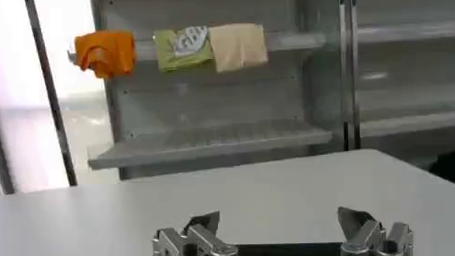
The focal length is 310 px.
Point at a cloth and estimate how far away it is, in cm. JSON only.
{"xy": [105, 48], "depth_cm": 100.7}
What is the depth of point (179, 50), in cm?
104.9
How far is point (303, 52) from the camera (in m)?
1.439
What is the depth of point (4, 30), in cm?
149.4
